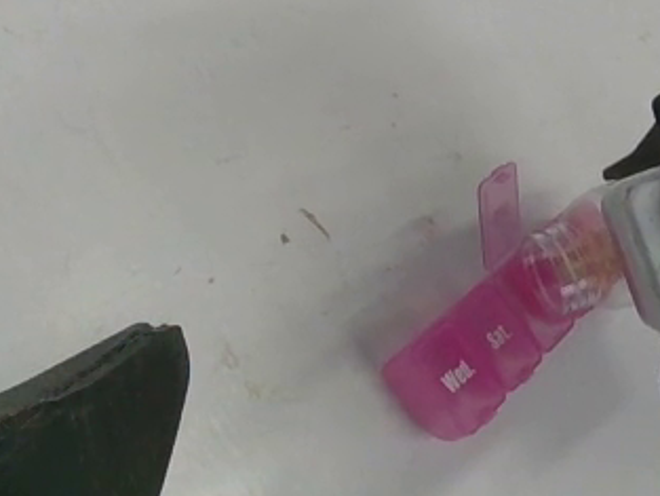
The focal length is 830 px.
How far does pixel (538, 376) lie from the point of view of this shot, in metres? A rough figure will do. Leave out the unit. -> 0.35
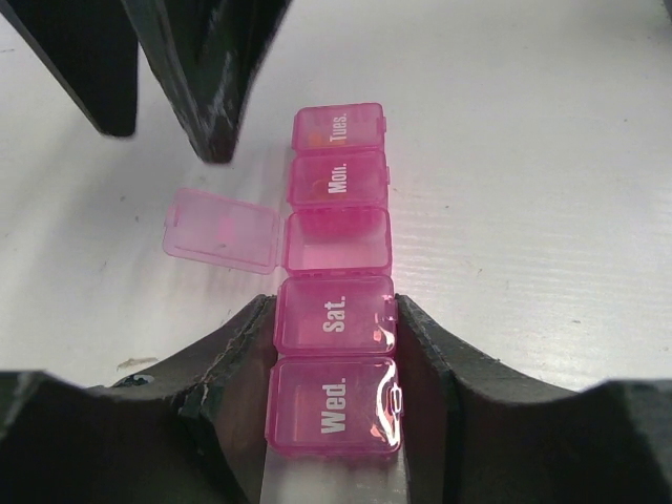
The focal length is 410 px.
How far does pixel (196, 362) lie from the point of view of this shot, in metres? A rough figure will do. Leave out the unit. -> 0.09
